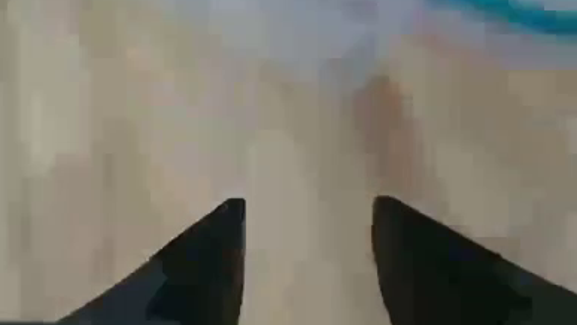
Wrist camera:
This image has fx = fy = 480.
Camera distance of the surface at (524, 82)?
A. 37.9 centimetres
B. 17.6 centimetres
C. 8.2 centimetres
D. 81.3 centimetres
B.
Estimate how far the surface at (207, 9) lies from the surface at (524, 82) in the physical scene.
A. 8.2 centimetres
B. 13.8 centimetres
B.
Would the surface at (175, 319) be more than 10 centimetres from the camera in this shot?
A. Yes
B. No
B.
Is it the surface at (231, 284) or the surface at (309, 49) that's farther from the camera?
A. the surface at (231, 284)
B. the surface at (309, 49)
B.
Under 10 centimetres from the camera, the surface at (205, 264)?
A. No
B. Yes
B.
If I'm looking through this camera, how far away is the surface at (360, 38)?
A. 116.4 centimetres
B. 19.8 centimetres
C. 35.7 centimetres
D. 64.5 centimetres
B.
